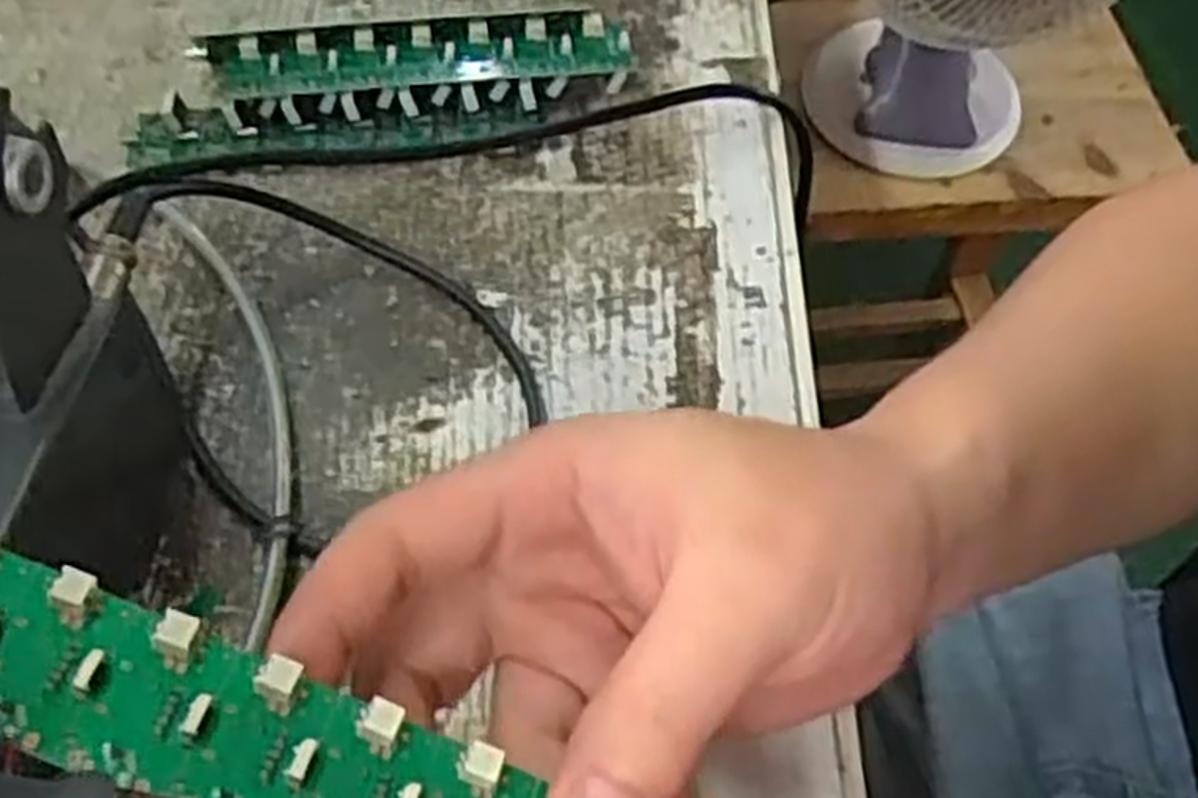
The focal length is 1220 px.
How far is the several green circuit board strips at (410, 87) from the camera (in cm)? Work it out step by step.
Edge pixels: (136, 119), (631, 70)
Physical size: about 17.0 cm
Apparent size = sqrt((631 - 136)^2 + (119 - 70)^2) = 497 px
Depth = focal length * physical size / apparent size = 1220 * 17.0 / 497 = 41.7 cm
